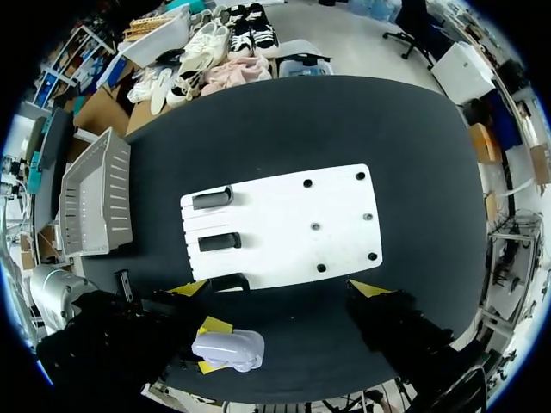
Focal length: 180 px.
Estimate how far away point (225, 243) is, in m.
0.24
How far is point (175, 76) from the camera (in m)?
0.45
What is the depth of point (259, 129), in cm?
26.6
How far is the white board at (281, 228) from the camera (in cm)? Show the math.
Physical size ≈ 15.9 cm
Edges: (273, 176), (290, 284)
Apparent size = √((290 − 273)² + (284 − 176)²) = 109 px
Depth = focal length × physical size ÷ apparent size = 180 × 15.9 ÷ 109 = 26.3 cm
